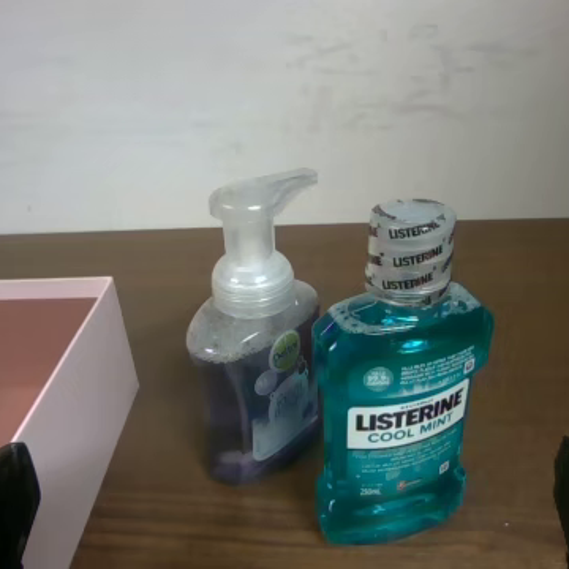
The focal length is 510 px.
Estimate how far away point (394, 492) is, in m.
0.242
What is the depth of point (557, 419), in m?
0.329
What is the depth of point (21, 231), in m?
0.648
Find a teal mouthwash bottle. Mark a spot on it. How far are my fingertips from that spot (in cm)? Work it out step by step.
Where the fingertips would meet: at (280, 471), depth ≈ 9.5 cm
Teal mouthwash bottle: at (400, 403), depth ≈ 21.1 cm
Ahead = object depth - fingertip depth = 21.1 - 9.5 = 11.6 cm
Right of the fingertips ≈ 4.9 cm
Down from the fingertips ≈ 1.5 cm
Straight-line distance = √(ahead² + right² + down²) = √(11.6² + 4.9² + 1.5²) = 12.7 cm
